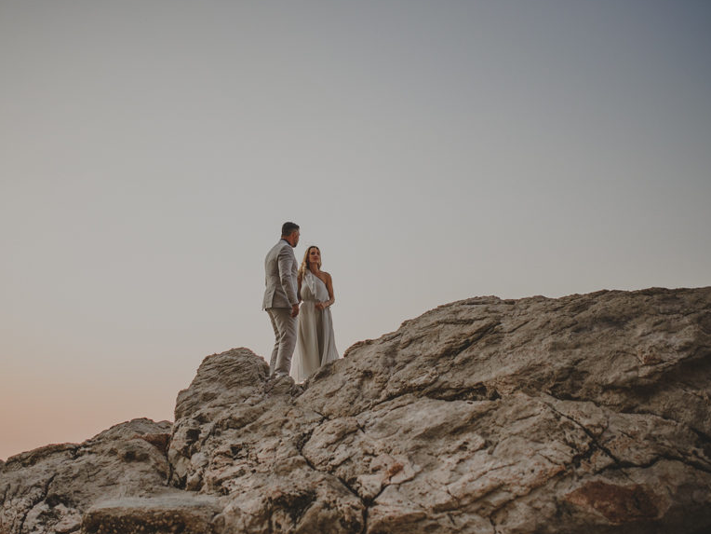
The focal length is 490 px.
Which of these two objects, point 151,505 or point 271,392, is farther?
point 271,392

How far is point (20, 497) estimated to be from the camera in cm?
689

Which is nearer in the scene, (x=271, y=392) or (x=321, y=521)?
(x=321, y=521)

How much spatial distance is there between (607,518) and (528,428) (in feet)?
3.28

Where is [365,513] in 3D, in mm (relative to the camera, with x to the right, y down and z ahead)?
(90, 2607, 5202)

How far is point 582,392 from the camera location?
5.46m

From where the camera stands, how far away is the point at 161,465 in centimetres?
761

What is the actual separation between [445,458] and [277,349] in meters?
4.87

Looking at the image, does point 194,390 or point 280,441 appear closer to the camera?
point 280,441

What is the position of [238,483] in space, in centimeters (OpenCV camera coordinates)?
(-151, 278, 617)

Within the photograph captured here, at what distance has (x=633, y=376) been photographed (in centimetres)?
532

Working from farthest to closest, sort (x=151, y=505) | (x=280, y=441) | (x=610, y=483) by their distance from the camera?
(x=280, y=441)
(x=151, y=505)
(x=610, y=483)

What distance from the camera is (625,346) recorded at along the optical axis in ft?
18.4

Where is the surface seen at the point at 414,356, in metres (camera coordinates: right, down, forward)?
(0.81, 1.26, 6.91)

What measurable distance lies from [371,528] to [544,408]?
221 centimetres

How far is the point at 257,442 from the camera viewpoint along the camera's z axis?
22.4 ft

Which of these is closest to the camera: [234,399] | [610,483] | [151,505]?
[610,483]

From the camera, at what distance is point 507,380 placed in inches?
229

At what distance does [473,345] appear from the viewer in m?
6.64

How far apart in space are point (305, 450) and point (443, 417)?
187 centimetres

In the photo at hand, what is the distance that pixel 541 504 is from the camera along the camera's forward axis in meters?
4.64

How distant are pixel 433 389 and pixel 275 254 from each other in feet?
15.2

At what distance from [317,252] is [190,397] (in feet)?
15.0
